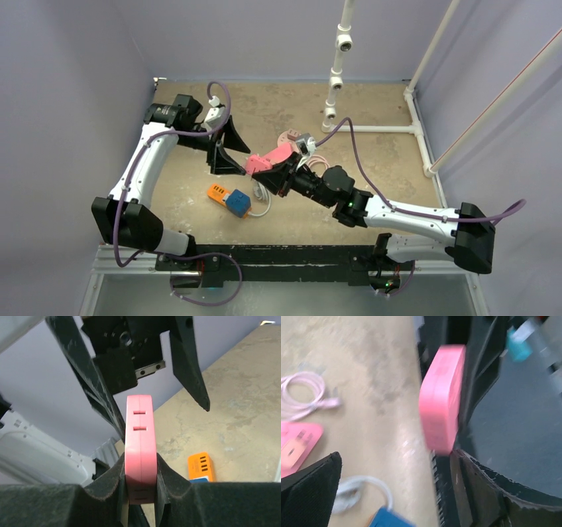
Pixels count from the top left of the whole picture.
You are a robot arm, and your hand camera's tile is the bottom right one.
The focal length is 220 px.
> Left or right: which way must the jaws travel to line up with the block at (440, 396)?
Right.
